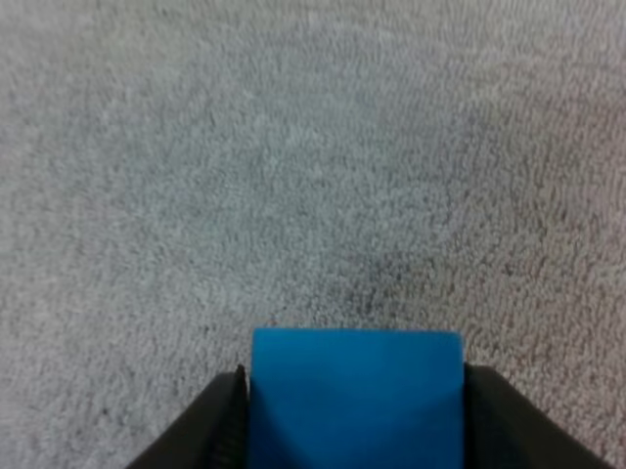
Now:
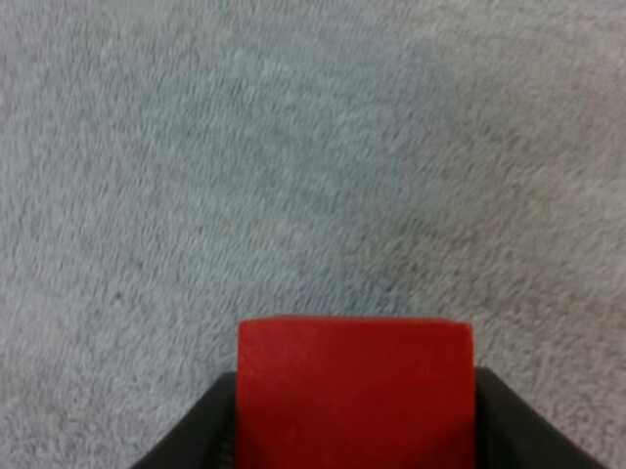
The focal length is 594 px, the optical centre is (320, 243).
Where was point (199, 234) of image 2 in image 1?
[205, 334]
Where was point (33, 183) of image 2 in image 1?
[17, 267]
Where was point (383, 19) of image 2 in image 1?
[433, 78]
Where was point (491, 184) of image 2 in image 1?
[572, 283]
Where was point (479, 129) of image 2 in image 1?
[555, 213]
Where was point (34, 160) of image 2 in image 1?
[20, 240]
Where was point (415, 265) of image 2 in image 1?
hidden
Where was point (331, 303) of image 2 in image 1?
hidden
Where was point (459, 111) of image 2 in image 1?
[528, 191]
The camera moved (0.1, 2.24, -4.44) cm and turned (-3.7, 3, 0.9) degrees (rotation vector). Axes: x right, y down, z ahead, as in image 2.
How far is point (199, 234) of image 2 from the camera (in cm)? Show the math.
Same point in image 1: (205, 334)
Lens distortion: small
Corrected for the turn = (205, 334) rotated by (3.7, -3, -0.9) degrees = (175, 298)
Parallax in y = 298 − 234 = 64 px
Pixels from centre = 298 − 243 = 55 px
Depth = (focal length × move down − pixels from centre × move ahead) ÷ parallax = (594 × 2.24 − 55 × (-4.44)) ÷ 64 = (1330.56 − (-244.2)) ÷ 64 = 1574.76 ÷ 64 = 24.6 cm
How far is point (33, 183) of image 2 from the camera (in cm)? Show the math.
Same point in image 1: (17, 267)
Lens distortion: small
Corrected for the turn = (17, 267) rotated by (3.7, -3, -0.9) degrees = (-23, 234)
Parallax in x = -23 − 33 = -56 px
Pixels from centre = -23 − 320 = -343 px
Depth = (focal length × move right − pixels from centre × move ahead) ÷ parallax = (594 × 0.1 − (-343) × (-4.44)) ÷ (-56) = (59.4 − 1522.92) ÷ (-56) = -1463.52 ÷ (-56) = 26.1 cm
